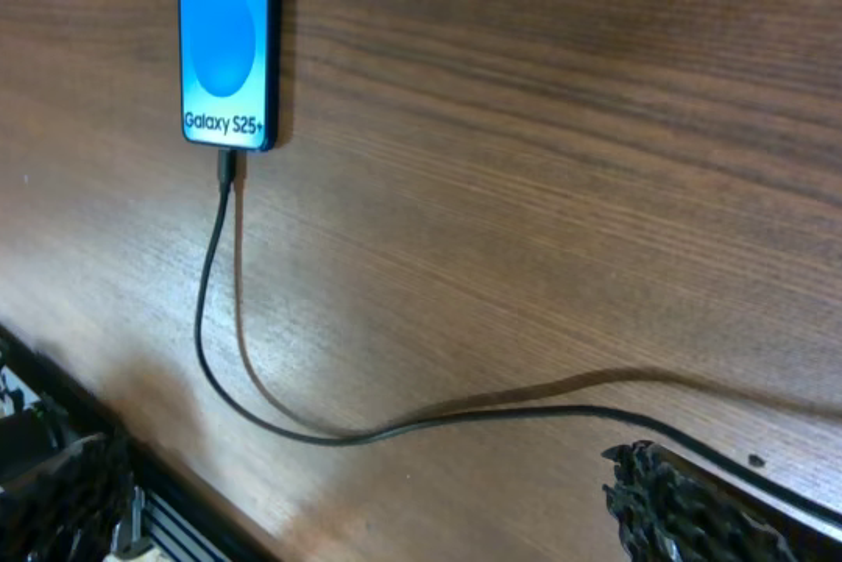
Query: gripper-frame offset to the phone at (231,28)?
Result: 2.9 inches to the left, 3.2 inches up, 9.0 inches forward
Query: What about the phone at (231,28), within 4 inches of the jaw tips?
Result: no
